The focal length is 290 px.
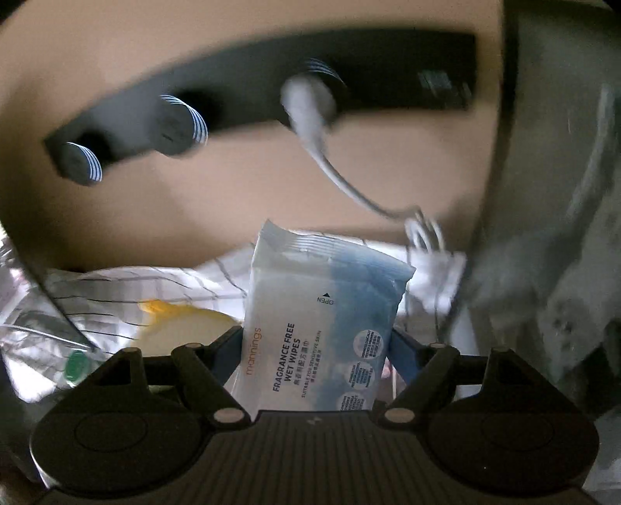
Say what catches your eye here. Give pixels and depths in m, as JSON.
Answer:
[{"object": "green-lidded jar", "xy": [78, 365], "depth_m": 0.349}, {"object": "black power strip", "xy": [380, 66], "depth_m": 0.181}]

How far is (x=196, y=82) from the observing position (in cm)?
19.6

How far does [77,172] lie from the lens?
0.25 metres

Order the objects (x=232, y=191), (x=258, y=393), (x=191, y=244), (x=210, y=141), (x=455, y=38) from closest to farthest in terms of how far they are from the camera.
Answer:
(x=258, y=393)
(x=455, y=38)
(x=210, y=141)
(x=232, y=191)
(x=191, y=244)

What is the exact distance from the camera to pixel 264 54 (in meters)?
0.18

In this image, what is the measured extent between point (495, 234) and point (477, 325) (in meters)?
0.09

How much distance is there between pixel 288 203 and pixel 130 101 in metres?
0.20

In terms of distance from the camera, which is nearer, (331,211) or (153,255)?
(331,211)

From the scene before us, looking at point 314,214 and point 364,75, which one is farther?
point 314,214

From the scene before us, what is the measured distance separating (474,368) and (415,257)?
0.21 metres

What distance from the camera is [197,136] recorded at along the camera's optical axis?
224 mm

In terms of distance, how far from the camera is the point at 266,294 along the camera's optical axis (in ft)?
0.38

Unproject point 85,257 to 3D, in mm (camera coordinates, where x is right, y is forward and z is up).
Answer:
(-408, 398, 10)

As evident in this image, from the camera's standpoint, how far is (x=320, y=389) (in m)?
0.11

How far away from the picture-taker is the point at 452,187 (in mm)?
267

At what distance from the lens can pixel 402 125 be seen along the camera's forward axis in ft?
0.74

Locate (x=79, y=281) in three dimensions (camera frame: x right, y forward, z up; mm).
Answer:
(-443, 413, -36)

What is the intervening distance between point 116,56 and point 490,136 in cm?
35.4
